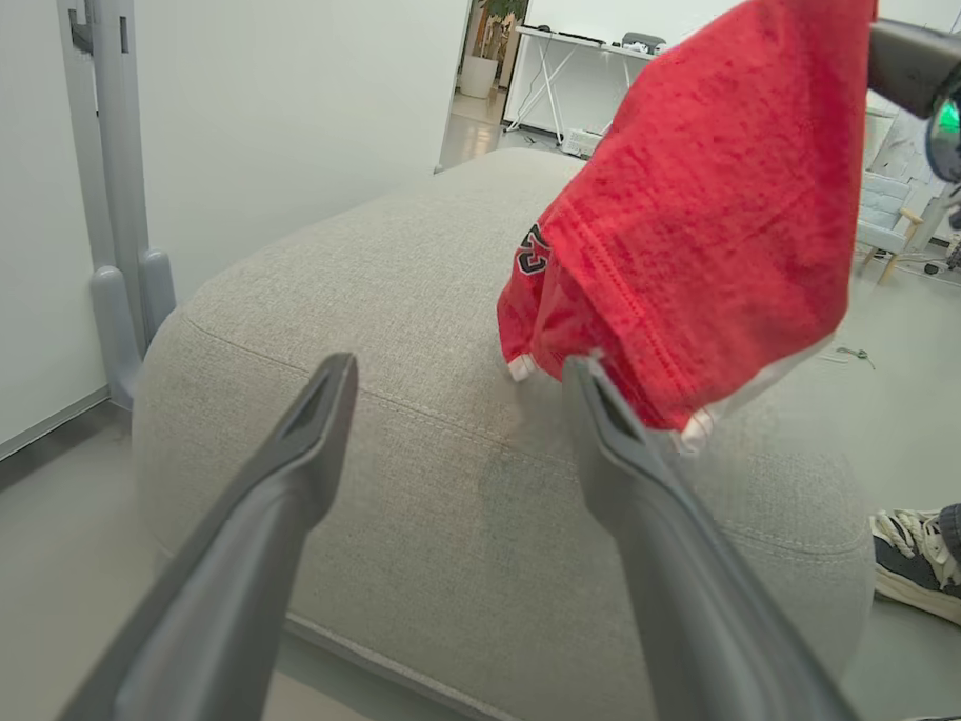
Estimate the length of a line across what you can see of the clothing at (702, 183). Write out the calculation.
Real size ≈ 11.4 cm
Edge pixels: (613, 120), (847, 285)
Size in the image = √((847 − 613)² + (285 − 120)²) = 286 px
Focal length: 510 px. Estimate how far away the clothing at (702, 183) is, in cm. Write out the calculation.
Depth = focal length × real size ÷ size in the image = 510 × 11.4 ÷ 286 = 20.3 cm
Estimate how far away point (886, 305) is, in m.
1.83
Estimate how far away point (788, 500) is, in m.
0.30
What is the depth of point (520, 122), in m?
3.60
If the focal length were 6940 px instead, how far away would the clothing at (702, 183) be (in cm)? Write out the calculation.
Depth = focal length × real size ÷ size in the image = 6940 × 11.4 ÷ 286 = 276.6 cm
